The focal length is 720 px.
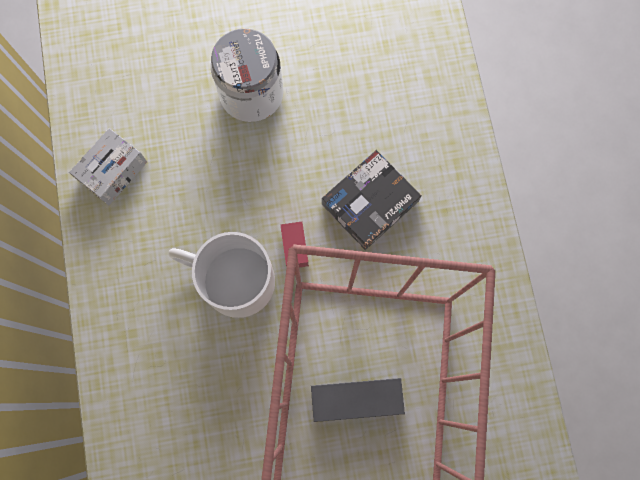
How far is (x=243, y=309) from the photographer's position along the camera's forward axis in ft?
2.52

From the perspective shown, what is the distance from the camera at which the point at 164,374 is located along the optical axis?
0.81m

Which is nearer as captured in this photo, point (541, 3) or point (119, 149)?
point (119, 149)

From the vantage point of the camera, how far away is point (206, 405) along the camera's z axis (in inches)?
31.79

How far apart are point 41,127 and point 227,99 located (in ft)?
1.96

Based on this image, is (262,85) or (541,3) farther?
(541,3)

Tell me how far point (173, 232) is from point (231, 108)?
16.2cm

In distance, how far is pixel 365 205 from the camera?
2.719ft

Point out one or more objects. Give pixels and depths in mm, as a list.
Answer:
- block (294,237): 821 mm

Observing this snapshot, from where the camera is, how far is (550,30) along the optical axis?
1.61 meters

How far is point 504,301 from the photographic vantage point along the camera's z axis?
32.81 inches

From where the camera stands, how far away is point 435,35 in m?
0.91

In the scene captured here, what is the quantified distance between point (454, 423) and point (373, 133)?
36.1cm

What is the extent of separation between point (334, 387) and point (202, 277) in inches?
7.60

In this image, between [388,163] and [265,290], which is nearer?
[265,290]

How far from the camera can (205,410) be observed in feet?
2.65

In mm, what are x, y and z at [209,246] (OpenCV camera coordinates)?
(-121, 7, 783)

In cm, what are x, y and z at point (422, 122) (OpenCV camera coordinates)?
(12.6, -14.4, 88.1)
